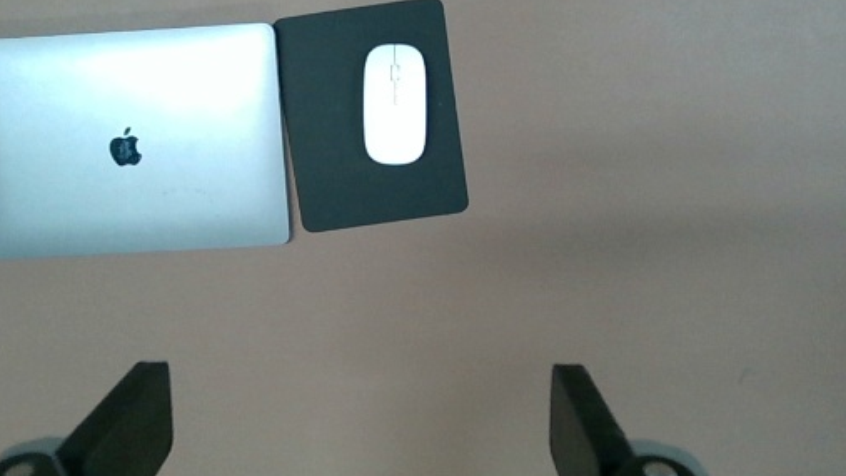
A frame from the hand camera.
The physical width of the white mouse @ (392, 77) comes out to 5.8 cm.
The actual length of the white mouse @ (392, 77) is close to 11.3 cm.
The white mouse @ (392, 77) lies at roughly 60.3 cm from the camera.
